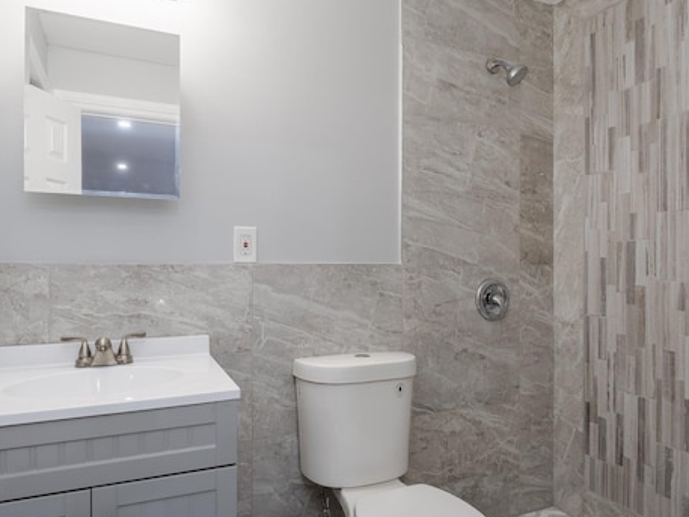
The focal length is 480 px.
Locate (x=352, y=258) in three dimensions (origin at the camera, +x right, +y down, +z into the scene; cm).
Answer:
(2, 0, 176)

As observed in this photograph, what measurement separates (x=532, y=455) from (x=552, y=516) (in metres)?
0.27

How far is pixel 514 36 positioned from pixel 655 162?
0.78m

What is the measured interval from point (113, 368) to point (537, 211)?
5.88 ft

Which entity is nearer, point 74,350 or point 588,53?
point 74,350

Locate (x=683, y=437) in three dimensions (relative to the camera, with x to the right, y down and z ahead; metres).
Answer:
(1.17, 0.62, 1.71)

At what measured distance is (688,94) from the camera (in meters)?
1.71

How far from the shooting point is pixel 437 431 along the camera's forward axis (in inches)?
74.2

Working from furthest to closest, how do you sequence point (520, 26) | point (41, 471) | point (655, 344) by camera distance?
point (520, 26)
point (655, 344)
point (41, 471)

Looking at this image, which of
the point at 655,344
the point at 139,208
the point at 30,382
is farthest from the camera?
the point at 655,344

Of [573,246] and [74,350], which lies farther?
[573,246]

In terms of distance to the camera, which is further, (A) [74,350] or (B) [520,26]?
(B) [520,26]

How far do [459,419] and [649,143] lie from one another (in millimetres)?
1259

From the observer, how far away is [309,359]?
1604 millimetres

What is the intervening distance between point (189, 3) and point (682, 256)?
1863 millimetres

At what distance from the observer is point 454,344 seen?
194cm

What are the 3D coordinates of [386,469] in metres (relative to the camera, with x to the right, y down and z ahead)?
(0.14, 0.69, 1.56)

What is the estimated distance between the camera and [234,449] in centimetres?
111

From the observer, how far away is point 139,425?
3.31 ft

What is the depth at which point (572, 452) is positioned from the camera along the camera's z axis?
6.91 ft

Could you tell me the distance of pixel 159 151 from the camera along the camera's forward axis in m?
1.45

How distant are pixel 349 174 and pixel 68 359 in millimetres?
1107

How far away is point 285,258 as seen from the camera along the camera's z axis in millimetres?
1646
